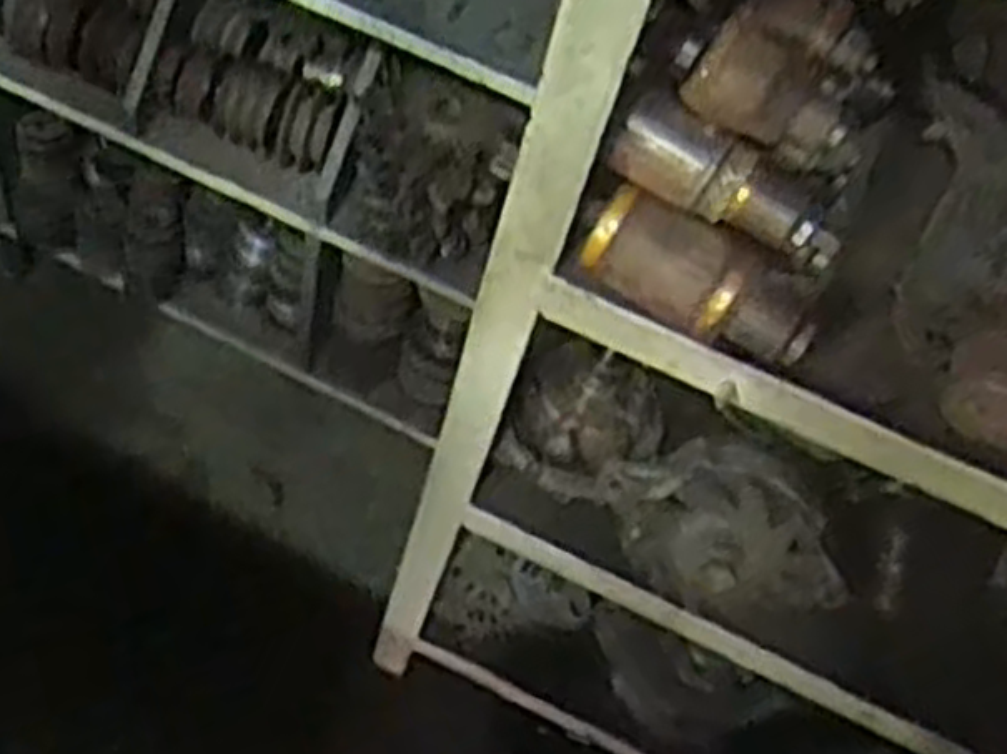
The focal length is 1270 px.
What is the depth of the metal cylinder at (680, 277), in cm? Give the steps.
Edge pixels: (591, 228), (813, 333)
True size: about 13.9 cm
Size in pixels = sqrt((813 - 591)^2 + (333 - 228)^2) = 246 px
Depth = focal length * true size / size in pixels = 1270 * 13.9 / 246 = 71.8 cm
